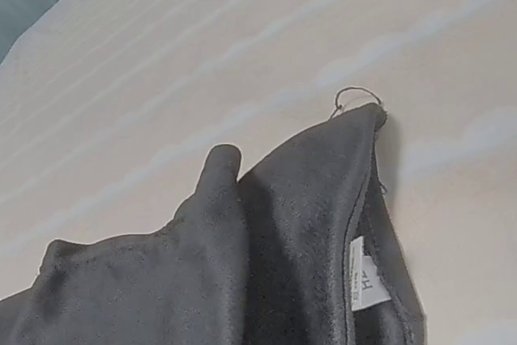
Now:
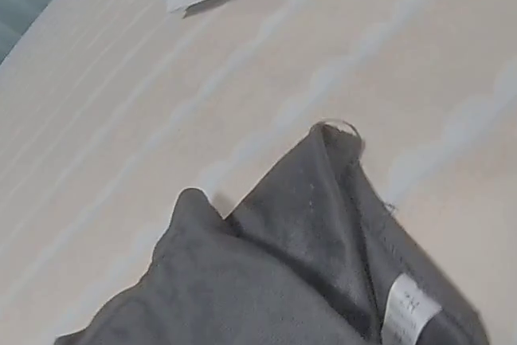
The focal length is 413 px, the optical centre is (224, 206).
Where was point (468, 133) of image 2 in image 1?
[487, 141]
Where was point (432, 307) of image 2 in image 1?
[382, 294]
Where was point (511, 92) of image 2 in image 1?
out of view
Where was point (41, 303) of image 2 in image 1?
[62, 191]
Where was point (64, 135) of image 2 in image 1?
[132, 44]
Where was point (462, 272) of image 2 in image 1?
[425, 273]
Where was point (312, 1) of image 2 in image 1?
out of view
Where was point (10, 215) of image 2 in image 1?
[63, 106]
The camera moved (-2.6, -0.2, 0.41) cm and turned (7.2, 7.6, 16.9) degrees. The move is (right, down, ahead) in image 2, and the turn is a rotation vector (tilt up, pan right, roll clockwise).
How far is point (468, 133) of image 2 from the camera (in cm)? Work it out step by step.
In image 1: (487, 141)
Lens distortion: too large to triangulate
Estimated depth ~ 14.7 cm
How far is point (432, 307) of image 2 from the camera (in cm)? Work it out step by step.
In image 1: (382, 294)
Lens distortion: too large to triangulate
Estimated depth ~ 12.3 cm
